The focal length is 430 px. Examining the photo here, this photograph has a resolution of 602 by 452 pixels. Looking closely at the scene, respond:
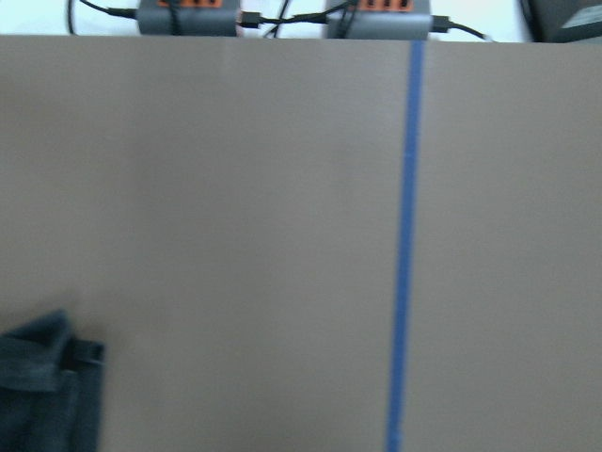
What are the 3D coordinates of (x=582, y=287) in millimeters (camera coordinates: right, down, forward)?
(188, 42, 291)

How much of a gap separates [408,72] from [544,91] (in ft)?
0.313

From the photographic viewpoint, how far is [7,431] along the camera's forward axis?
0.281 meters

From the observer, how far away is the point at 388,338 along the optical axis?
0.293 meters

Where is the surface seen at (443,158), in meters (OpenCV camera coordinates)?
(0.098, -0.046, 0.302)

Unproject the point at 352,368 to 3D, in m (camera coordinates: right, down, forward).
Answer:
(0.034, 0.096, 0.292)

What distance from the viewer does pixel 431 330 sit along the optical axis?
292 millimetres

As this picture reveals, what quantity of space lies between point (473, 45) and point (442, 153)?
0.267ft

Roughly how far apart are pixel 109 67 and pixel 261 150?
0.127m

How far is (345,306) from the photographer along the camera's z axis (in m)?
0.296

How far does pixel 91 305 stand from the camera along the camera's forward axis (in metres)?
0.298

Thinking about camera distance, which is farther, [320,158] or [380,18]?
[380,18]

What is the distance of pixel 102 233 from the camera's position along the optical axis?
303 mm

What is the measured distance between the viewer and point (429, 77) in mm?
308

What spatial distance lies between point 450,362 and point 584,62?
0.230 meters

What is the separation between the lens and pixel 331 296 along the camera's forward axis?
296mm

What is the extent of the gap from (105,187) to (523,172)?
0.291 m

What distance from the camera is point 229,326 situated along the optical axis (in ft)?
0.970

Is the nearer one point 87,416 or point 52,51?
point 87,416

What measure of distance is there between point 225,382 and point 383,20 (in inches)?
11.26

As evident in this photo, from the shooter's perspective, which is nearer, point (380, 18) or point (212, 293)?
point (212, 293)
